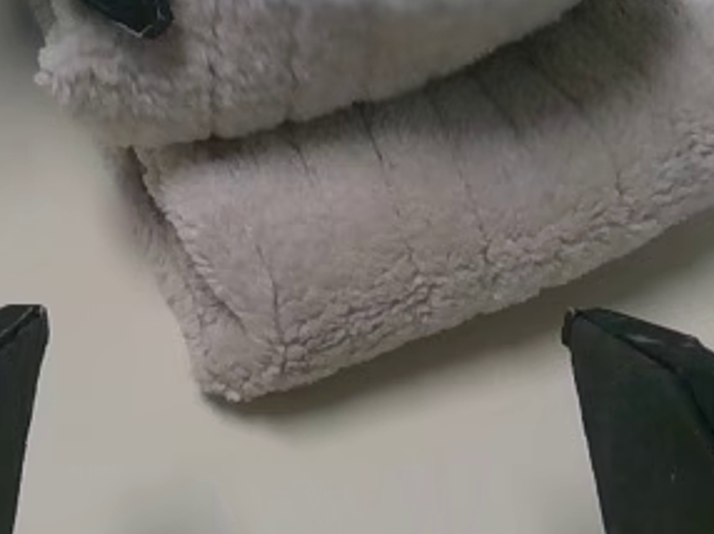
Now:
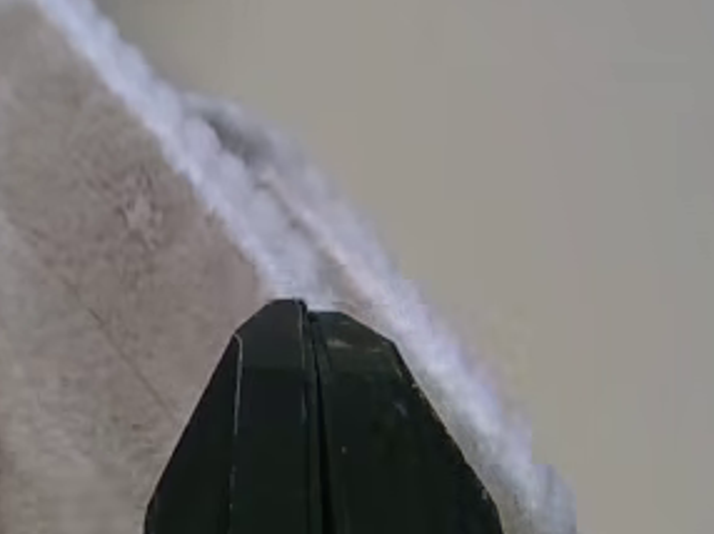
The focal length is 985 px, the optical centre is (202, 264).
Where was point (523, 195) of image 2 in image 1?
out of view
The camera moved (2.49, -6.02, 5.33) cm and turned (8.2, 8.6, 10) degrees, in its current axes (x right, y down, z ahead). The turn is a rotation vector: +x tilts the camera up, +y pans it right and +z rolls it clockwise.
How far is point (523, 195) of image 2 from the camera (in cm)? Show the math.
In image 1: out of view, so can't triangulate
Depth by eye ~ 26.5 cm
